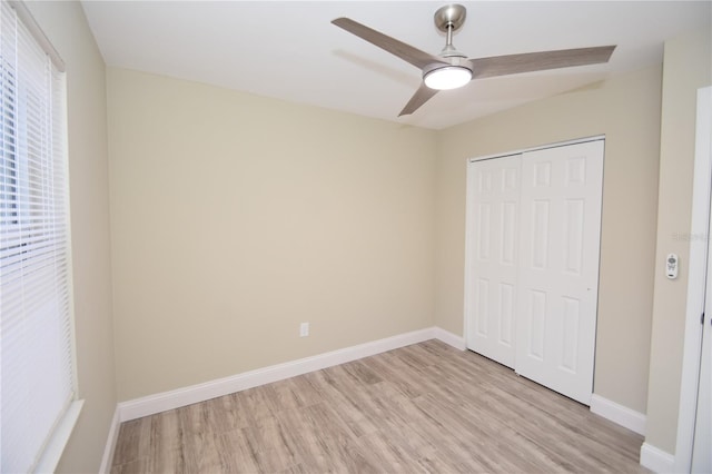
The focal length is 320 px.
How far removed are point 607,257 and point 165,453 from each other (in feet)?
11.1

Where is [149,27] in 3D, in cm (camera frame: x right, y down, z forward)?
(-115, -117, 175)

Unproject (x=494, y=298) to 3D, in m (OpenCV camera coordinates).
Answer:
(1.45, 0.64, 3.29)

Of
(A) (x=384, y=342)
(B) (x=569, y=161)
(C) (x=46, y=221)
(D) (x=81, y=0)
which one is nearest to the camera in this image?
(C) (x=46, y=221)

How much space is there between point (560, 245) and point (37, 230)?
3.27m

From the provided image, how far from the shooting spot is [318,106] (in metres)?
3.01

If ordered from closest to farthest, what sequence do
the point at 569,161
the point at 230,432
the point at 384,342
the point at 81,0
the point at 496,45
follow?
the point at 81,0
the point at 496,45
the point at 230,432
the point at 569,161
the point at 384,342

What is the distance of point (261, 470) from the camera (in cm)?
191

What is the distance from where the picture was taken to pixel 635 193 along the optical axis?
224 cm

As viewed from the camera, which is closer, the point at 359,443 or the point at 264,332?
the point at 359,443

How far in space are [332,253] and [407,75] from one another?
1.72 metres

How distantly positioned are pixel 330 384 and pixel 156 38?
113 inches

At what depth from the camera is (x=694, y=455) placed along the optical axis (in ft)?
5.87

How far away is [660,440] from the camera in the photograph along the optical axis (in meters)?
1.91

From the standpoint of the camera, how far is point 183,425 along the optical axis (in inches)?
89.8

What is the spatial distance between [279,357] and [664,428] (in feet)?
9.09

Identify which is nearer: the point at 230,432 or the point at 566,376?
the point at 230,432

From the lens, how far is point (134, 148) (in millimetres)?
2271

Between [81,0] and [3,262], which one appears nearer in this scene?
[3,262]

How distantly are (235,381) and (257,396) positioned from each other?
24 centimetres

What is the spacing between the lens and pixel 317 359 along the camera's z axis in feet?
10.2

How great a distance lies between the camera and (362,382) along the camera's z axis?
2.91m

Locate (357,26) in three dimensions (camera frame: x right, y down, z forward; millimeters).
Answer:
(6, -782, 1169)
